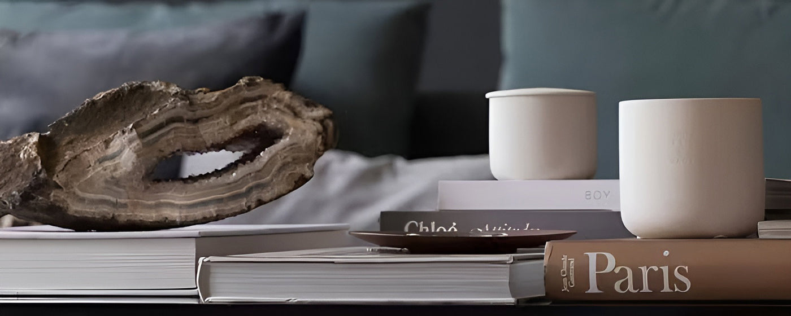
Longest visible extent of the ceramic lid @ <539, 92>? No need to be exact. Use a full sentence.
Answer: The estimate for the length of the ceramic lid @ <539, 92> is 81 mm.
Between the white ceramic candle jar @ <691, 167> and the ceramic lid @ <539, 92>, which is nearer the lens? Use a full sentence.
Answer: Of the ceramic lid @ <539, 92> and the white ceramic candle jar @ <691, 167>, nearest the camera position is the white ceramic candle jar.
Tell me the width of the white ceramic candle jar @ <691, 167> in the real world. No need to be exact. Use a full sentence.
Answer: The physical width of the white ceramic candle jar @ <691, 167> comes out to 91 mm.
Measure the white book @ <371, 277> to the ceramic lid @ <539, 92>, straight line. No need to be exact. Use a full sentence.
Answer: The distance of the white book @ <371, 277> from the ceramic lid @ <539, 92> is about 255 mm.
